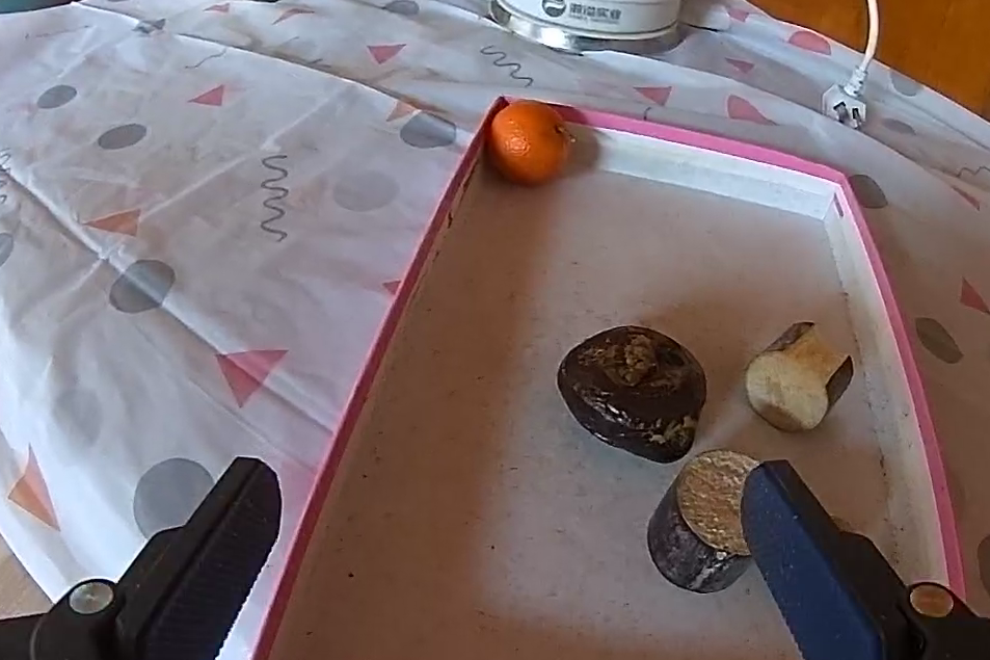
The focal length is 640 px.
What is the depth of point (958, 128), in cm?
41.7
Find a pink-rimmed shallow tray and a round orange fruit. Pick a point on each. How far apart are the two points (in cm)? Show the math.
Pink-rimmed shallow tray: pixel (476, 656), depth ≈ 14.7 cm
Round orange fruit: pixel (528, 140), depth ≈ 27.7 cm
Gap across the image ≈ 16.2 cm
Depth gap = 27.7 - 14.7 = 13.0 cm
Distance = √(gap across the image² + depth gap²) = √(16.2² + 13.0²) = 20.8 cm
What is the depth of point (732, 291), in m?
0.26
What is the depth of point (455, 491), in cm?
18.3
